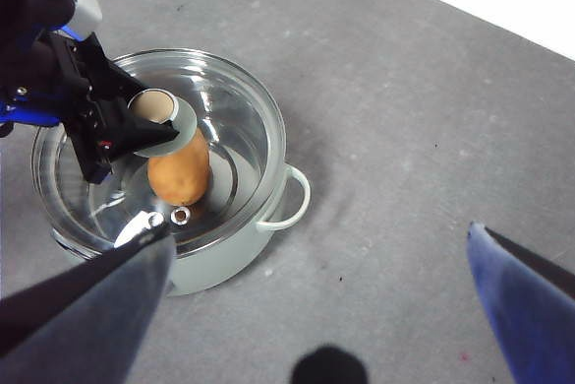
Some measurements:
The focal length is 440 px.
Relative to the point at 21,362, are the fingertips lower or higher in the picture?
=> Higher.
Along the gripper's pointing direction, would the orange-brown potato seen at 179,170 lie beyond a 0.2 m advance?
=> Yep.
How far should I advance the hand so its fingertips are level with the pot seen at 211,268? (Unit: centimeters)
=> 24.4 cm.
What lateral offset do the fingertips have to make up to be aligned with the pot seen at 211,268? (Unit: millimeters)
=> Left: 107 mm.
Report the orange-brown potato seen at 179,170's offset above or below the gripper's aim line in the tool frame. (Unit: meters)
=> Down: 0.114 m.
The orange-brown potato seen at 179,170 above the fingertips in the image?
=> Yep.
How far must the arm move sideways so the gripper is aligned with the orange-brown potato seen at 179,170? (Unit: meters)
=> Left: 0.145 m.
